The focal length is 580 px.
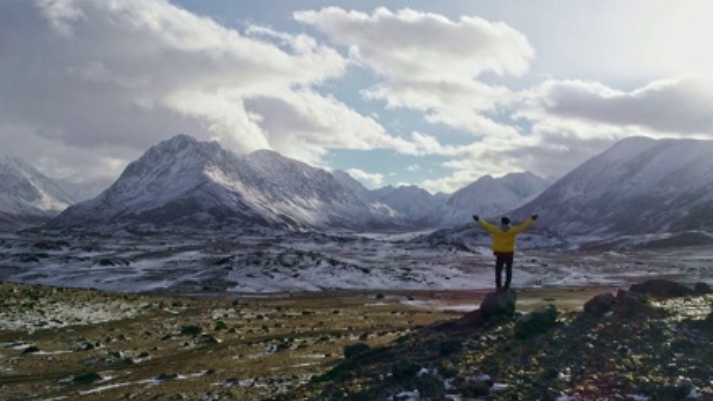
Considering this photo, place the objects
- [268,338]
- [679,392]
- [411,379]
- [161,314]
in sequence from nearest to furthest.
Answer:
[679,392] → [411,379] → [268,338] → [161,314]

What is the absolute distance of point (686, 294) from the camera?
24535 mm

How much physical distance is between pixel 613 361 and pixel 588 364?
0.68 metres

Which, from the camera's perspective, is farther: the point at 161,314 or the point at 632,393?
the point at 161,314

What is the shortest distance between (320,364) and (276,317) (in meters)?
25.2

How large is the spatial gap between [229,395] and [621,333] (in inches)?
591

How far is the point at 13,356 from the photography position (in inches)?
1363

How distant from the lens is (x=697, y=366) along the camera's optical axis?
15488mm

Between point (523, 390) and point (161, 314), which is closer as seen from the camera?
point (523, 390)

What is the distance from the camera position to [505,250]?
2490 cm

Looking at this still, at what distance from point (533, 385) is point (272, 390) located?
39.5 feet

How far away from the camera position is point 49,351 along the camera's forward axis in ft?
118

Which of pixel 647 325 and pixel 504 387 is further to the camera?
pixel 647 325

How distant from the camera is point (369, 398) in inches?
650

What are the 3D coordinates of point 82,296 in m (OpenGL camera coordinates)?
(-26.97, -9.47, -57.06)

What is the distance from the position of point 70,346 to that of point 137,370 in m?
9.15

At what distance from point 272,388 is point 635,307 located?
1441 cm

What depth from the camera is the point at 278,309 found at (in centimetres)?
6113

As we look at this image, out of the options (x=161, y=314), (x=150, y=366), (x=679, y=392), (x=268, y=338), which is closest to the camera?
(x=679, y=392)

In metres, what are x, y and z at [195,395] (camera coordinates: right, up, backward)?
(-6.73, -8.18, -24.26)

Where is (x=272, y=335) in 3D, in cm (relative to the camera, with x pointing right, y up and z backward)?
(-613, -981, -4211)

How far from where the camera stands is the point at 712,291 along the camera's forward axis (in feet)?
81.9

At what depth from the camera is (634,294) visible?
22.6 meters
